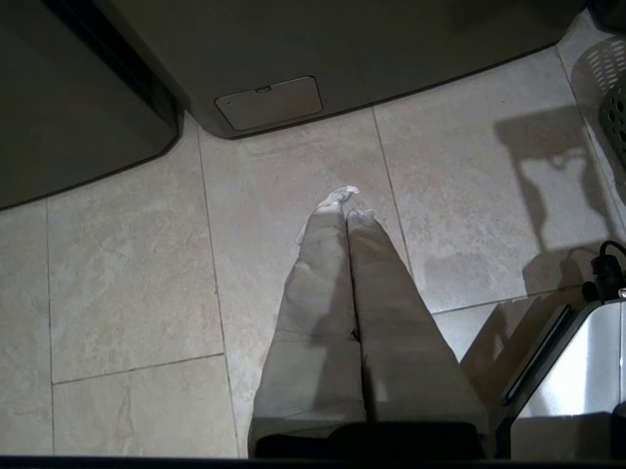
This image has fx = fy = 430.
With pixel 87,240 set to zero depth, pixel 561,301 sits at -13.6 cm.
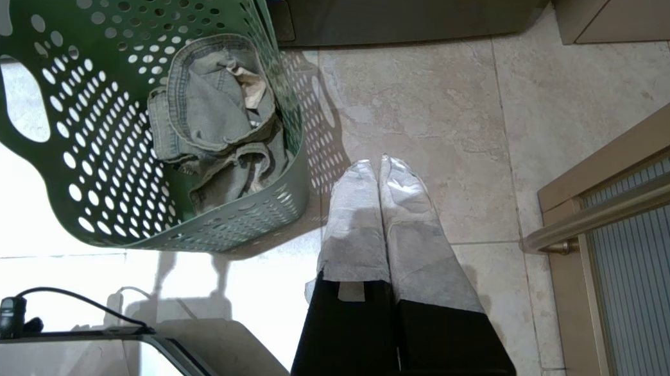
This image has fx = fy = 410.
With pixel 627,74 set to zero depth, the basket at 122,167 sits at -15.0 cm.
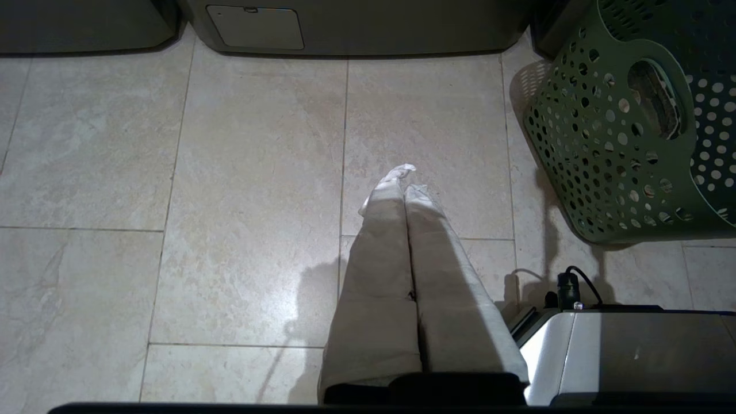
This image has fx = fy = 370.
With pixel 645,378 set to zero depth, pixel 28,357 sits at 18.6 cm.
